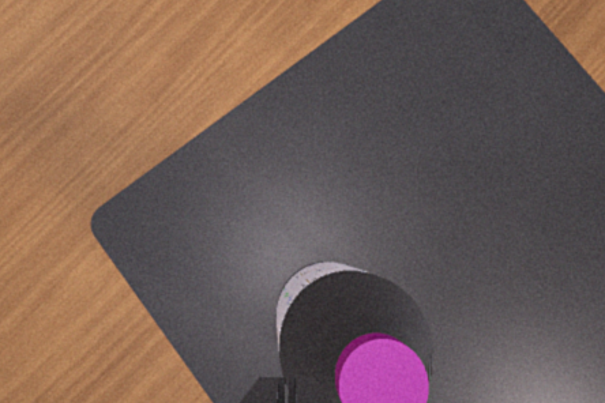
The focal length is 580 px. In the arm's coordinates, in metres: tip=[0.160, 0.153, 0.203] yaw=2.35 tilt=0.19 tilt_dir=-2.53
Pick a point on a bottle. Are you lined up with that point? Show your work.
Bottle: at (371, 361)
Where the gripper would land: (276, 301)
Offset right in the image ≈ 0.029 m
Offset up in the image ≈ 0.001 m
Image right, in the arm's axes = (cos(yaw), sin(yaw)) = (cos(2.35), sin(2.35)) = (-0.703, 0.711)
Image up, in the arm's axes = (-sin(yaw), cos(yaw)) = (-0.711, -0.703)
Move = offset right · image right + offset up · image up = 0.029 · (-0.703, 0.711) + 0.001 · (-0.711, -0.703) = (-0.021, 0.020) m
New position = tip + move = (0.160, 0.153) + (-0.021, 0.020) = (0.139, 0.173) m
Distance to move = √((-0.021)² + 0.020²) = 0.029 m
Lined up (within 0.02 m)? 0.029 ≥ 0.02, so no
